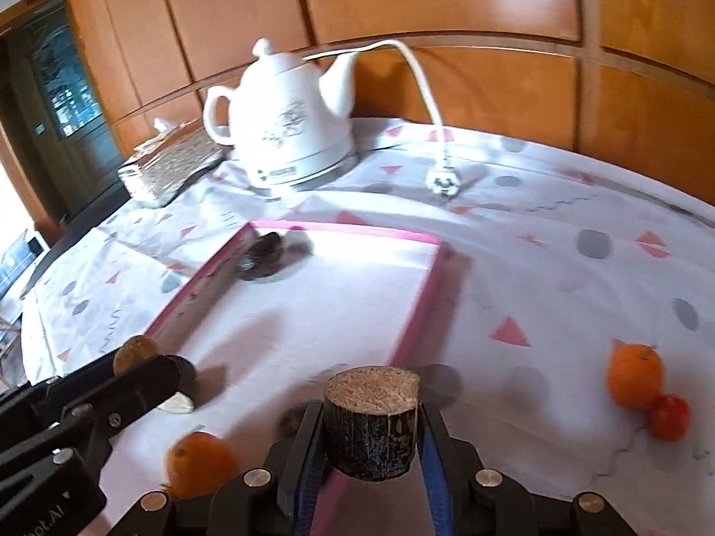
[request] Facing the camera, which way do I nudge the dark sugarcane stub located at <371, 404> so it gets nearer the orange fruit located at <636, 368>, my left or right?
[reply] Left
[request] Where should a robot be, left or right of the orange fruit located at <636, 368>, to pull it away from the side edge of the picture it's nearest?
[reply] Left
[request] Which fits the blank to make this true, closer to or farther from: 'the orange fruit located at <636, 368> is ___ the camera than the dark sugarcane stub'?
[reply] Farther from
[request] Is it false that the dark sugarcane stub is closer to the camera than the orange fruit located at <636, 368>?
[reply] No
